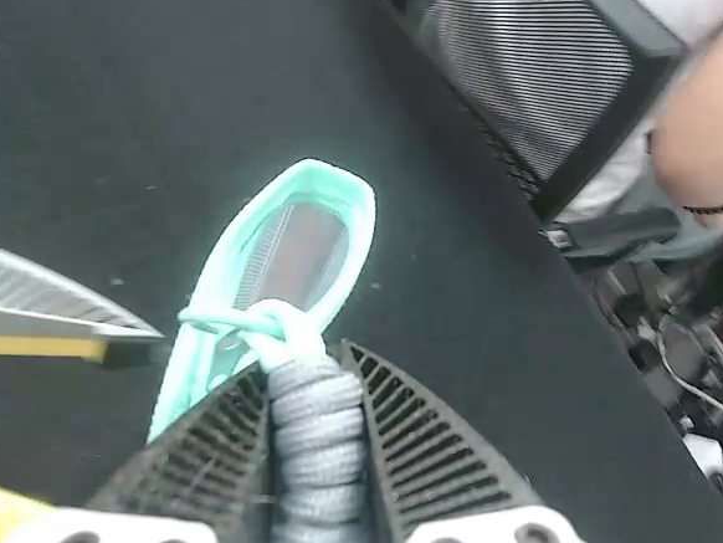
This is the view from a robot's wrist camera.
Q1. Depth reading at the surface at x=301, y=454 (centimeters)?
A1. 10.1 centimetres.

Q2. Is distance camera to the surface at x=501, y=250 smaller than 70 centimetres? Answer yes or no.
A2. Yes.

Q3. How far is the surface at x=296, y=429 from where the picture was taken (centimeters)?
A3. 10.3 centimetres.

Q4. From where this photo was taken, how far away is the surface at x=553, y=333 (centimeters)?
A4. 48.9 centimetres.

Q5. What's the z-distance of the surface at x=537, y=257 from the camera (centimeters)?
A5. 51.9 centimetres.

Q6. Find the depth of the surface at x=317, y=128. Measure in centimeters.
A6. 47.8 centimetres.

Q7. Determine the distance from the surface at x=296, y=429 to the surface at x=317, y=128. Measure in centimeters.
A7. 40.5 centimetres.

